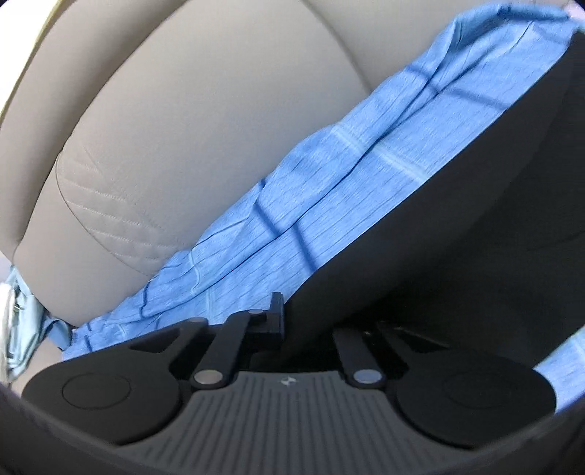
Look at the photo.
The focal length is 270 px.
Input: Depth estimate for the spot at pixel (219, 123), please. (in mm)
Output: About 263 mm from the camera.
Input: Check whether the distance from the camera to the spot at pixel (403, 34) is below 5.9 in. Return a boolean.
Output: False
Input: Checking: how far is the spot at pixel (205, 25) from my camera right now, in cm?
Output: Maybe 22.3 cm.
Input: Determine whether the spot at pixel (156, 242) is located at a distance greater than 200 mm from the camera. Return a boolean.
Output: True
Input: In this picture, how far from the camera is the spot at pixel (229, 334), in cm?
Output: 7.8 cm.
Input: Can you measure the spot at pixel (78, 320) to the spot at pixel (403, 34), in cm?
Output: About 67.5 cm.
